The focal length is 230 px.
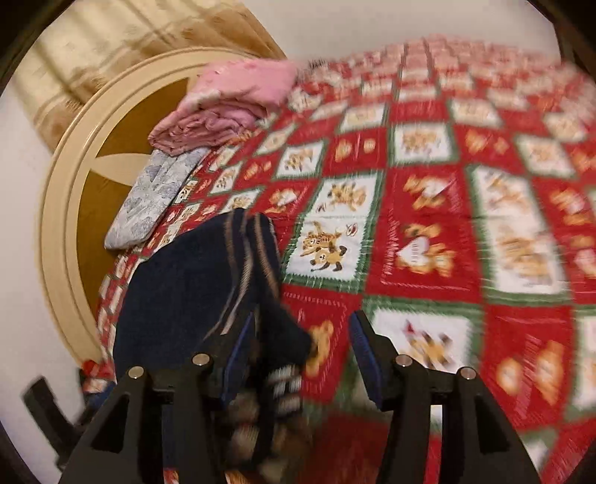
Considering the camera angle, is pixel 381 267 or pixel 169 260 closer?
pixel 381 267

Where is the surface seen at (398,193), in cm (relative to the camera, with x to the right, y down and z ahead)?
(10.3, -6.7, 21.8)

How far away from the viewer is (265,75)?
22.78 inches

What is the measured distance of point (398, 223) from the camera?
199 millimetres

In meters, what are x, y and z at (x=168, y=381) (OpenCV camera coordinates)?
(-0.047, 0.044, 0.062)

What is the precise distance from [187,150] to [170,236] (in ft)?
1.432

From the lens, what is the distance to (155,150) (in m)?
0.677

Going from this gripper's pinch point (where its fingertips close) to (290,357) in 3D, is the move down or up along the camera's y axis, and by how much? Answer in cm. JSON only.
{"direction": "down", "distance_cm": 3.7}

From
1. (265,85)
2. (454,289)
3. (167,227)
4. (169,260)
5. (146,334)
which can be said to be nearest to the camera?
(454,289)

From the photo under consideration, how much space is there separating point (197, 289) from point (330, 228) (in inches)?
5.65

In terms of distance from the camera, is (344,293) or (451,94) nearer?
(344,293)

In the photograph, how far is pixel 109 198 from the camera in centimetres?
58.0

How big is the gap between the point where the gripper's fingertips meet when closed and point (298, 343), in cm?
4.1

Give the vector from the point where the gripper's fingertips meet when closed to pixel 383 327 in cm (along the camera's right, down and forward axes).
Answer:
(6.0, 1.5, 2.6)

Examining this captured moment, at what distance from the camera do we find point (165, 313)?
186 mm

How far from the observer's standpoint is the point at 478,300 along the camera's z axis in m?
0.127

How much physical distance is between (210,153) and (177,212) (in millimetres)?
256

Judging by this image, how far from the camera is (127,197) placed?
0.624 m

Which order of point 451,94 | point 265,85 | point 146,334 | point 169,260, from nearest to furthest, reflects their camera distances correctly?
point 146,334 → point 169,260 → point 451,94 → point 265,85

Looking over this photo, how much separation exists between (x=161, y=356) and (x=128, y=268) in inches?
18.37

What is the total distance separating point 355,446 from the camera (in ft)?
0.362

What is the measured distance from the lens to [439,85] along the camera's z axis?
318 millimetres

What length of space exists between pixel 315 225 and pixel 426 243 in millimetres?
119

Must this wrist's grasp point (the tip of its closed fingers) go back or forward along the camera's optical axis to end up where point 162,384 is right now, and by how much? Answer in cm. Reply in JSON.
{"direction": "back", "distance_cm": 6.9}

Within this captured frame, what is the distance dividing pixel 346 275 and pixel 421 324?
0.078 metres

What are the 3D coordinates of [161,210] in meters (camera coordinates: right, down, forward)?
(-0.362, -0.119, 0.512)

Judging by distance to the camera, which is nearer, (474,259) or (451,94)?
(474,259)
